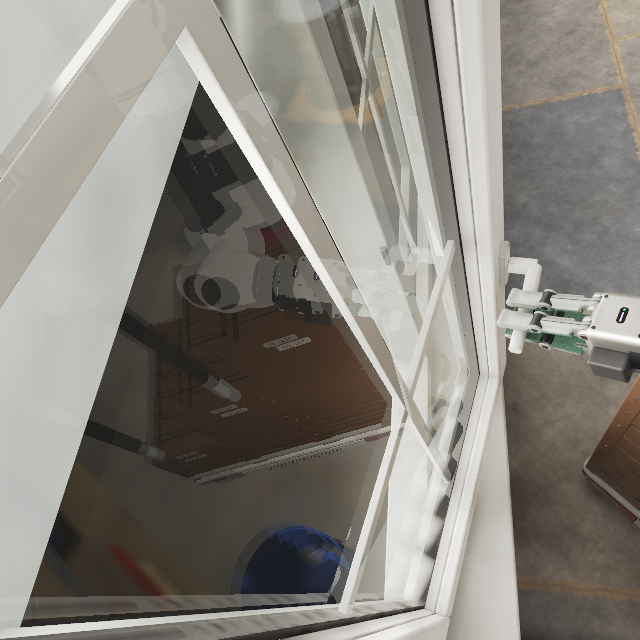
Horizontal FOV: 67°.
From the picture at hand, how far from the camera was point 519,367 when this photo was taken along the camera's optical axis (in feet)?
5.36

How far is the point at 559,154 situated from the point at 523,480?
4.314 ft

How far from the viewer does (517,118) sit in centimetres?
213.9

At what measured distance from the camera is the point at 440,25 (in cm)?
35.3

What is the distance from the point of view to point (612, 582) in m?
1.29

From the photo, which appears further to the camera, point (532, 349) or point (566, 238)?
point (566, 238)

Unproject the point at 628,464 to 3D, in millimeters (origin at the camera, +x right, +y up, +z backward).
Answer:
(664, -311, -1047)

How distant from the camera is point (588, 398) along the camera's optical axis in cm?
152.0

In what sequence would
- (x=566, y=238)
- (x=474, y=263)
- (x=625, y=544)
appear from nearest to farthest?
(x=474, y=263), (x=625, y=544), (x=566, y=238)

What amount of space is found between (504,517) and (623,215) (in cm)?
137.8

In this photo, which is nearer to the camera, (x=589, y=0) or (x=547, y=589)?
(x=547, y=589)

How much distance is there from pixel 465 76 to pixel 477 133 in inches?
2.29

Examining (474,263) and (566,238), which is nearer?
(474,263)

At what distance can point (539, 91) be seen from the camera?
2.17 m

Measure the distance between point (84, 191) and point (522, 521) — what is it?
229.2 cm

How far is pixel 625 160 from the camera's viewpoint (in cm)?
186.7

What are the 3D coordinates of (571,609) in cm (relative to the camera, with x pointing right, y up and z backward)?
(67.0, -77.1, -129.5)

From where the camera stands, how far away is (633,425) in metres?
0.90

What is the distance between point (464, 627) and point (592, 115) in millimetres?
2016

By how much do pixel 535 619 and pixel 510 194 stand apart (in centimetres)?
148.1

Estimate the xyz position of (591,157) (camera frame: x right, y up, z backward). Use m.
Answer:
(1.074, 0.643, -1.923)

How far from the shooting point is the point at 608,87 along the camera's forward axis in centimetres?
205.5

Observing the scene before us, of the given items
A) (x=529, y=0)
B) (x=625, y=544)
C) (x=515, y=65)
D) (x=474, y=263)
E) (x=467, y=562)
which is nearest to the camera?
(x=474, y=263)
